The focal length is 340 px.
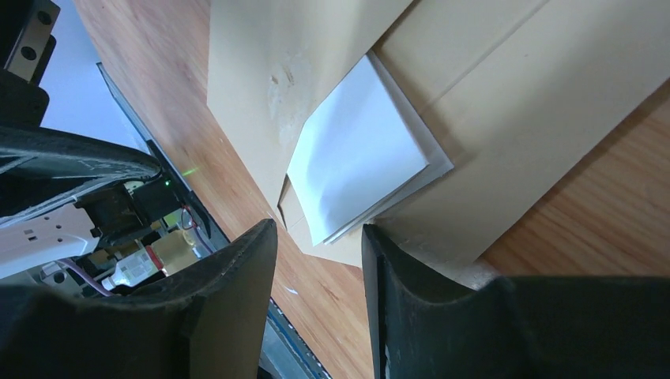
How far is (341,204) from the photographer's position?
0.143m

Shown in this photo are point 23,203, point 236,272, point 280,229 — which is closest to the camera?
point 236,272

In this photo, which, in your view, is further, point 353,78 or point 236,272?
point 353,78

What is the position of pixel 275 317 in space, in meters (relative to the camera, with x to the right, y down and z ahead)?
(-0.082, 0.188, 0.492)

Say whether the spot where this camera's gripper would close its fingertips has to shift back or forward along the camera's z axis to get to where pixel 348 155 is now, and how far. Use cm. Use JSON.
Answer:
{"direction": "back", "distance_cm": 2.1}

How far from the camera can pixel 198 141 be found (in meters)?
0.330

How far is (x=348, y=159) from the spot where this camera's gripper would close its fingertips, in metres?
0.037

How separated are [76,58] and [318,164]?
70.4 cm

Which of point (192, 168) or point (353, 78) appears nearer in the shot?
point (353, 78)

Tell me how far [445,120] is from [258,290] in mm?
79

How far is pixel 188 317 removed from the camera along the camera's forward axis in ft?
0.195

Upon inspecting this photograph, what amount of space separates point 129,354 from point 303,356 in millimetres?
479

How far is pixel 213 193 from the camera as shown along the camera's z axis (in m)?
0.393

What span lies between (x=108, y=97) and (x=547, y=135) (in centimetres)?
84.5

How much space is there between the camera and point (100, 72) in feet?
2.188

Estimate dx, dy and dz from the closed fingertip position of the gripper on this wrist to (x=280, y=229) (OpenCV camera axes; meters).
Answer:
(-0.034, 0.014, 0.114)

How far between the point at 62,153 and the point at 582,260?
15.1 cm

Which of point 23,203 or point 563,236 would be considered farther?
point 23,203

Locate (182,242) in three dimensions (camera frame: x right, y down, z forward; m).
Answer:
(-0.414, 0.152, 0.940)

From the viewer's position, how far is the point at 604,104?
0.064 meters

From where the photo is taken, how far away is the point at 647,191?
0.216 ft

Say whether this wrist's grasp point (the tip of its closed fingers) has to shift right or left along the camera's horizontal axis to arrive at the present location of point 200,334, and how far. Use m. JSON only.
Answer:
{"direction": "left", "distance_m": 0.019}

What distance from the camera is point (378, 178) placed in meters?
0.118

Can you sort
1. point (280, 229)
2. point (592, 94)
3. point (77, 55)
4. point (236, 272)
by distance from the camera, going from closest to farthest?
point (592, 94)
point (236, 272)
point (280, 229)
point (77, 55)

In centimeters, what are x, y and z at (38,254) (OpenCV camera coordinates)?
(-36.7, 8.4, 42.0)

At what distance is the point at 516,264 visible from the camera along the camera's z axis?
3.93 inches

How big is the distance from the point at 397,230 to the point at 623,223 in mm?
76
